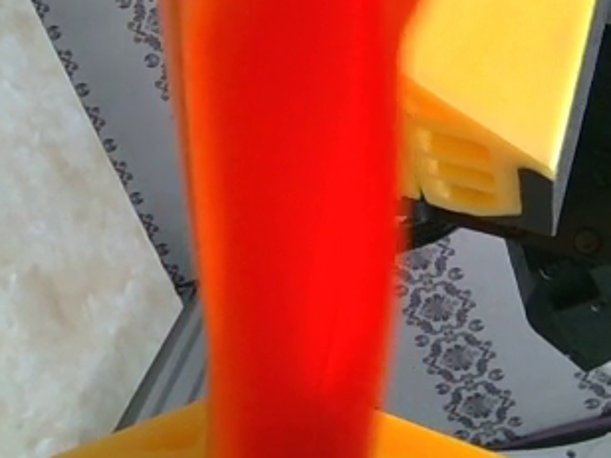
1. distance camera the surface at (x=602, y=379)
807 millimeters or so.
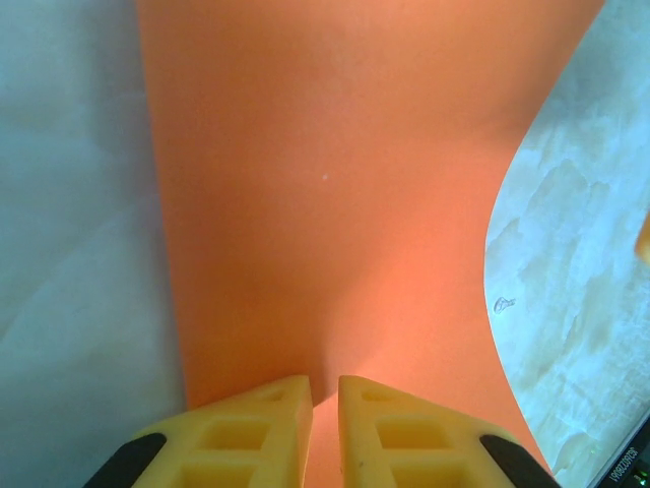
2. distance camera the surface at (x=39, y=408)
61 millimeters or so.
